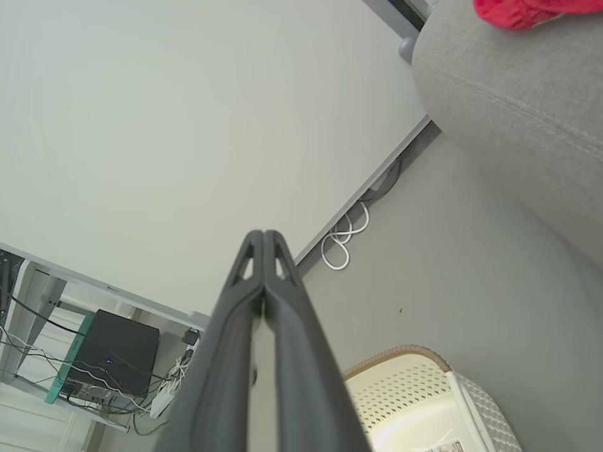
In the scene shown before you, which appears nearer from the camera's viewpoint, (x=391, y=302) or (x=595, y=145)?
(x=595, y=145)

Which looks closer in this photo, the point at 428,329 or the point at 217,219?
the point at 428,329

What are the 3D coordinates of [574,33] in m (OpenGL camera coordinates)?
(0.176, 0.124, -0.203)

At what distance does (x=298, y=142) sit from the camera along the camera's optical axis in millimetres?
723

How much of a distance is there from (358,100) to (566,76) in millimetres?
523

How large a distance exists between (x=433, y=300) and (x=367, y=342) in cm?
17.1

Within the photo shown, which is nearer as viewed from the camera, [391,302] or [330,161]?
[391,302]

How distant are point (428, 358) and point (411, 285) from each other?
26.6 centimetres

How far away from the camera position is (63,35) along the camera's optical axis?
0.510 metres

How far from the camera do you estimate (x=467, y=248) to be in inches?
23.72

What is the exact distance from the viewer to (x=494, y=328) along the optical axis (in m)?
0.502

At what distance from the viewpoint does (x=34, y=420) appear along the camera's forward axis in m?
1.947

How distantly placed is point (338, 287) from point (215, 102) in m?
0.552

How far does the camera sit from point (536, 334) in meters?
0.455

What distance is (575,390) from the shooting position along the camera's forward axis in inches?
15.54

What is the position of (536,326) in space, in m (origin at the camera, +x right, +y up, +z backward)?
(0.332, -0.142, -0.461)

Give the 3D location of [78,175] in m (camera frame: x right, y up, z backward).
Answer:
(-0.529, 0.121, -0.666)

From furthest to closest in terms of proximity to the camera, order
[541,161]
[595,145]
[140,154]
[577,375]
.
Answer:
[140,154] > [577,375] > [541,161] > [595,145]

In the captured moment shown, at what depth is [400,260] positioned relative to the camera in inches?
28.13

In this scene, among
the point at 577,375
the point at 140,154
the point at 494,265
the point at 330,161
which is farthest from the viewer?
the point at 330,161

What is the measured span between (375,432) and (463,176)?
1.738 feet

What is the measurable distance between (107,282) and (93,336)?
3.901ft

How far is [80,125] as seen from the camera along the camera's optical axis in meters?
0.606
